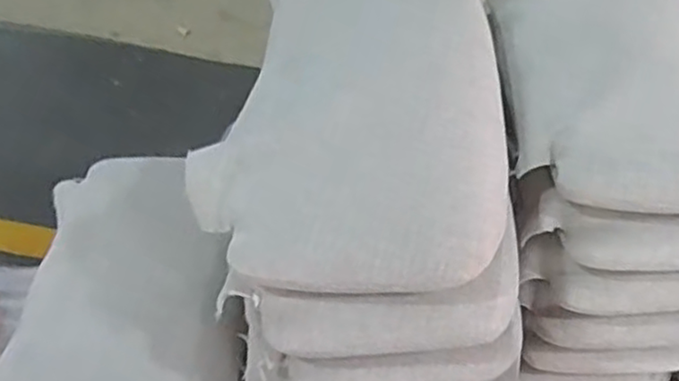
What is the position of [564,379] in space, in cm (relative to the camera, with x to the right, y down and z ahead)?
(22.9, 19.3, 70.5)

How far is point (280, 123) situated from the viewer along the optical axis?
1.845 ft

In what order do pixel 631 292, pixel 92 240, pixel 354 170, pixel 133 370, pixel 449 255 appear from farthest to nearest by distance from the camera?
pixel 92 240, pixel 133 370, pixel 631 292, pixel 354 170, pixel 449 255

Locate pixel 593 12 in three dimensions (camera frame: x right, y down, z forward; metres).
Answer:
(0.268, -0.188, 0.731)

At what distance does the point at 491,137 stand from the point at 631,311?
0.655 feet

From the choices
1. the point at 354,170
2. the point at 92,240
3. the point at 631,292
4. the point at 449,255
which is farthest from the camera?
the point at 92,240

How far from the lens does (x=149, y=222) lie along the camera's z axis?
79.5cm

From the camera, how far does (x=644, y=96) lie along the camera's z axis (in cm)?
62.3

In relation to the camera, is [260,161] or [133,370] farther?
[133,370]

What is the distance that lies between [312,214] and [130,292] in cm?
32.6

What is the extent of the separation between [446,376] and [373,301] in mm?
89

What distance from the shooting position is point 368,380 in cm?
52.7

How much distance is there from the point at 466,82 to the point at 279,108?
164 mm

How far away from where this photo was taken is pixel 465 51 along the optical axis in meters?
0.640

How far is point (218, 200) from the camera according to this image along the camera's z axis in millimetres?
528

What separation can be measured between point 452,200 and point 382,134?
85 mm

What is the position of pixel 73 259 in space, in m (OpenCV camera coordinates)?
(-0.284, 0.074, 0.772)

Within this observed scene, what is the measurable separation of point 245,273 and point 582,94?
1.121 feet

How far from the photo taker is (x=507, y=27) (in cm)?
74.6

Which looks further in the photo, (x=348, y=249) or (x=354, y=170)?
(x=354, y=170)

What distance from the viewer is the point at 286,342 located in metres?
0.509

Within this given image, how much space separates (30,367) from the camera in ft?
2.246

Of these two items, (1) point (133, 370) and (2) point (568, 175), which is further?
(1) point (133, 370)
